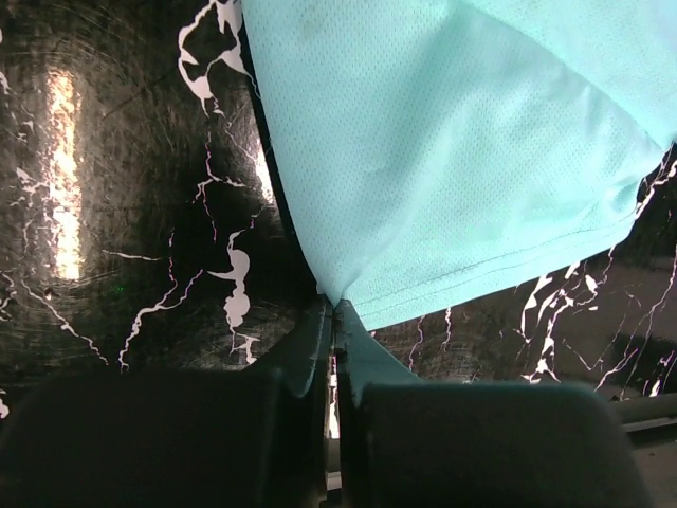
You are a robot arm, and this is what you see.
Looking at this photo, what's the depth of the spot at (433, 359)? A rough figure will do. Reply in plain English. I'd say 184 mm.
Looking at this photo, what's the depth of the spot at (271, 362)? A rough figure will do. Reply in plain English. I'd say 88 mm.
Looking at this photo, what's the depth of the spot at (420, 125)? A rough figure will do. Reply in plain English. I'd say 137 mm.
Looking at this photo, what's the depth of the spot at (272, 34)? A rough figure will do. Reply in plain English. I'd say 116 mm.
Looking at this photo, what's the depth of the spot at (199, 300)? A rough figure will do. Reply in plain English. I'd say 137 mm.
Looking at this photo, what's the depth of the spot at (242, 134)? A rough figure will do. Reply in plain English. I'd say 124 mm.
